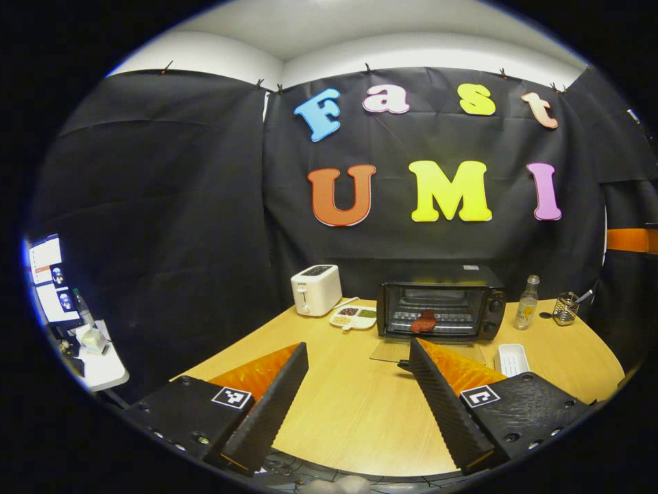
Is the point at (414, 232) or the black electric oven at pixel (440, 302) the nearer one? The black electric oven at pixel (440, 302)
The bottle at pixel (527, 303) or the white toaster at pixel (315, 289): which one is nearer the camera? The bottle
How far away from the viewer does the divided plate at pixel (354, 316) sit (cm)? About 68.9 centimetres
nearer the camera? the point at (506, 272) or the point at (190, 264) The point at (506, 272)
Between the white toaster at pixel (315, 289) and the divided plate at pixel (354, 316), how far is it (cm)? About 16.3 centimetres
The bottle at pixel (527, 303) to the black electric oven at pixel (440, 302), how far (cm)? About 29.6 centimetres
